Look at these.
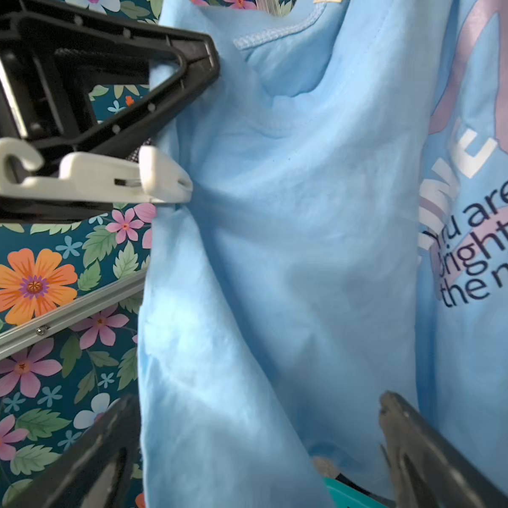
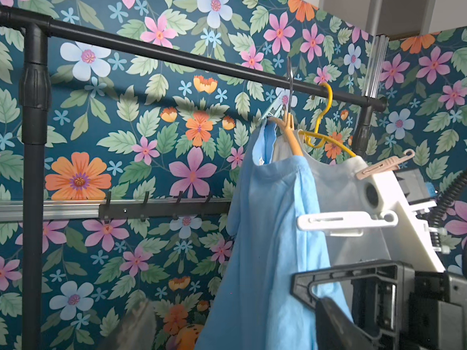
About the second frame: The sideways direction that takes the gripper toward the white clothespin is right.
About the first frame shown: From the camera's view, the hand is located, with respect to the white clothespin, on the right.
